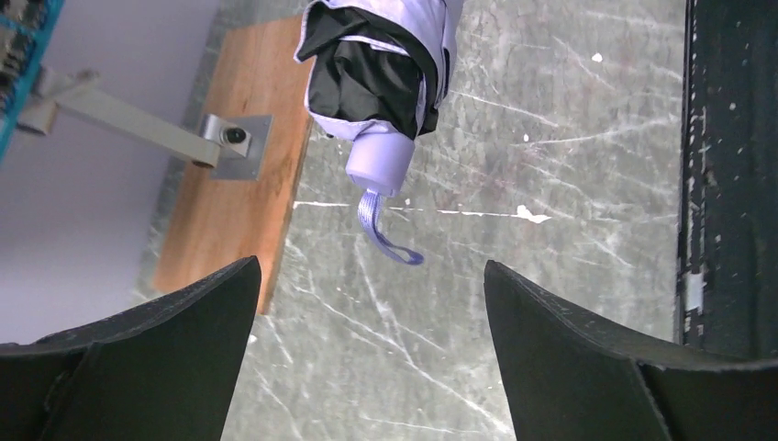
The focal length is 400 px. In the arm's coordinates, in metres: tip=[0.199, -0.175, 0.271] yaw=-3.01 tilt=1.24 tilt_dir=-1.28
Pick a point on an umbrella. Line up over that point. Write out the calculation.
Umbrella: pixel (379, 41)
Spot straight below the gripper: (499, 320)
Error right in the image ~ 0.010 m, ignoring height (the point only appears left of the landing spot because of the viewpoint)
Error up in the image ~ 0.089 m
Image right, in the arm's axes = (cos(yaw), sin(yaw)) = (cos(-3.01), sin(-3.01)) = (-0.991, -0.131)
Image up, in the arm's axes = (-sin(yaw), cos(yaw)) = (0.131, -0.991)
Move = error right * image right + error up * image up = 0.010 * (-0.991, -0.131) + 0.089 * (0.131, -0.991) = (0.002, -0.090) m
New position = tip + move = (0.199, -0.175) + (0.002, -0.090) = (0.201, -0.265) m
Distance to move = sqrt(0.002**2 + (-0.090)**2) = 0.090 m
Lined up before the move (within 0.02 m)? 0.090 >= 0.02, so no
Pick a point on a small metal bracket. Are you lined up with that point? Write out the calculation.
Small metal bracket: pixel (238, 133)
Spot straight below the gripper: (499, 320)
Error right in the image ~ -0.311 m
Error up in the image ~ 0.246 m
Image right, in the arm's axes = (cos(yaw), sin(yaw)) = (cos(-3.01), sin(-3.01)) = (-0.991, -0.131)
Image up, in the arm's axes = (-sin(yaw), cos(yaw)) = (0.131, -0.991)
Move = error right * image right + error up * image up = -0.311 * (-0.991, -0.131) + 0.246 * (0.131, -0.991) = (0.340, -0.203) m
New position = tip + move = (0.199, -0.175) + (0.340, -0.203) = (0.539, -0.378) m
Distance to move = sqrt(0.340**2 + (-0.203)**2) = 0.396 m
Lined up (within 0.02 m)? 0.396 >= 0.02, so no
